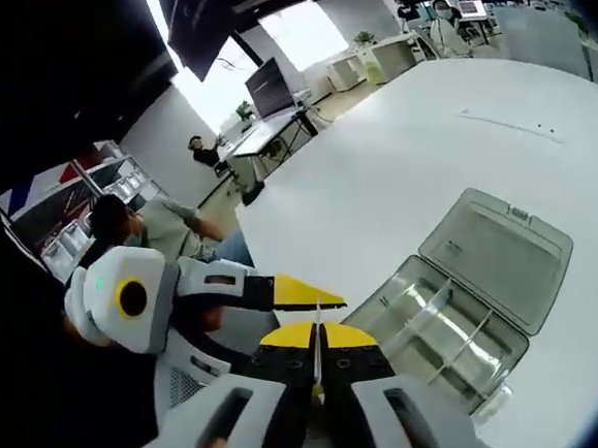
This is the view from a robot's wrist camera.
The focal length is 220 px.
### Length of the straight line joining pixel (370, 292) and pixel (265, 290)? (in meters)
About 0.174 meters.

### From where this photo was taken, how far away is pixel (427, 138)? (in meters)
About 0.386 meters.

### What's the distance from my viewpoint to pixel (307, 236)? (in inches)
About 16.5 inches.

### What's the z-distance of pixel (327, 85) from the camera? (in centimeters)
About 420.1 centimeters.

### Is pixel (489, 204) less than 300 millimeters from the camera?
Yes.

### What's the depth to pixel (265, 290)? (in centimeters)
About 14.0 centimeters.

